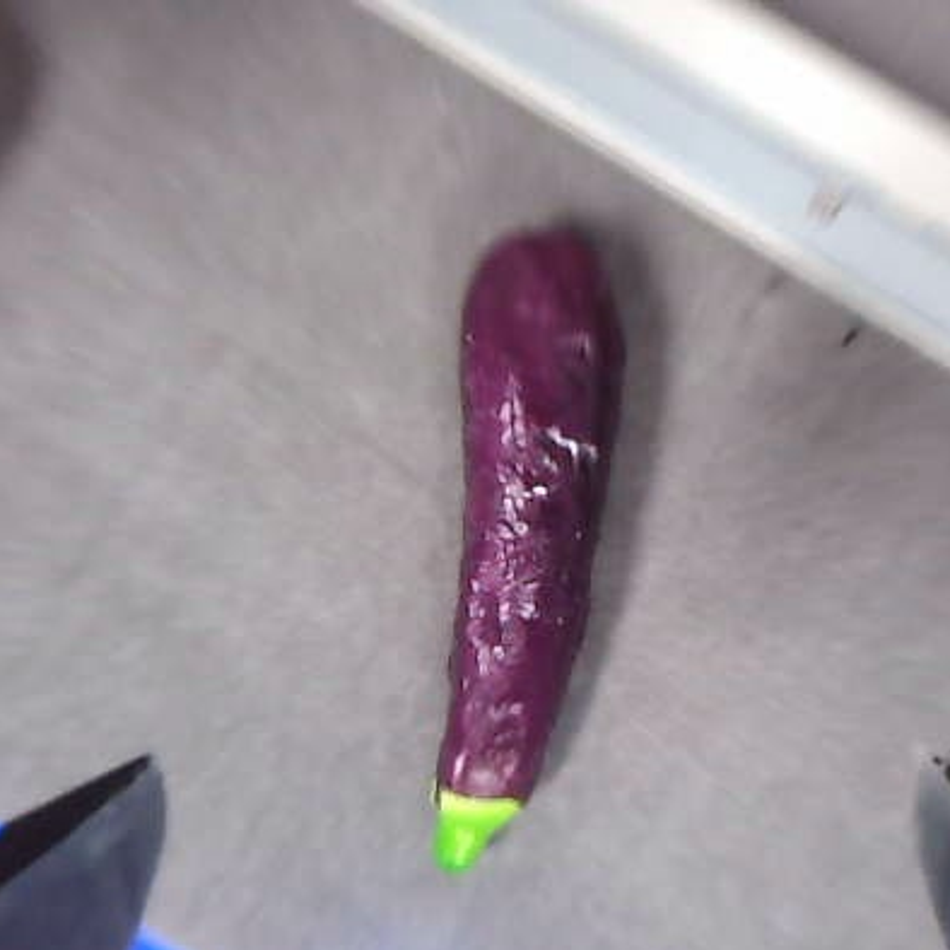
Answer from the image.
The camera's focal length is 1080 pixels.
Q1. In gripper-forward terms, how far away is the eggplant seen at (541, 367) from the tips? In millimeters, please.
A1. Approx. 155 millimeters

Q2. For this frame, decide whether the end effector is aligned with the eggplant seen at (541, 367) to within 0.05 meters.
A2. Yes

